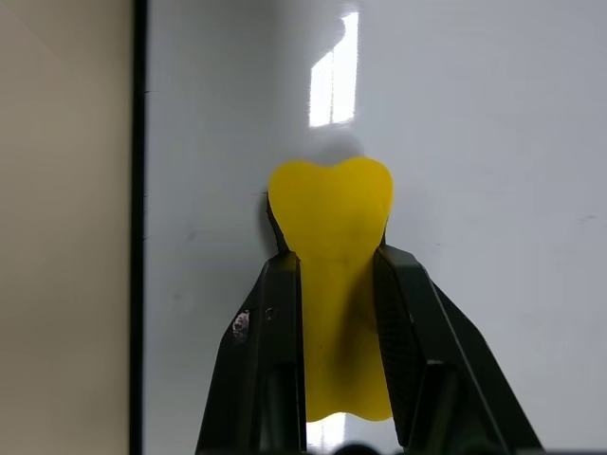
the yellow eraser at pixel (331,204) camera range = 9.4cm
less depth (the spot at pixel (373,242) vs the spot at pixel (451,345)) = the spot at pixel (451,345)
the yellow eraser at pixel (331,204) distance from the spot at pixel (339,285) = 2.0cm
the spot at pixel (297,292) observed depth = 7.5cm
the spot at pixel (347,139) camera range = 11.1cm
